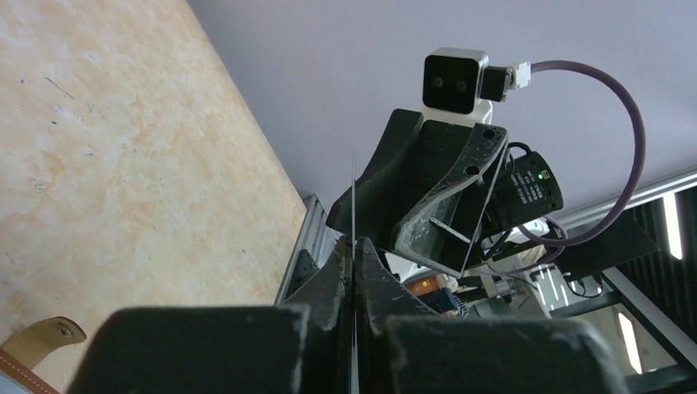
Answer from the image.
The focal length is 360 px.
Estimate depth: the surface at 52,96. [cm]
About 29.4cm from the camera.
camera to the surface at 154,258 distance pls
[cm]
The camera is 32.9cm from the surface at 154,258.
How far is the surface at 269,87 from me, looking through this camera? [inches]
It's roughly 28.8in from the lens.
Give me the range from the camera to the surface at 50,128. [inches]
I'd say 11.1in.
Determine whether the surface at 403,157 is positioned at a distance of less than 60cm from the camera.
yep
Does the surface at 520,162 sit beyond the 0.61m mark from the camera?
nope
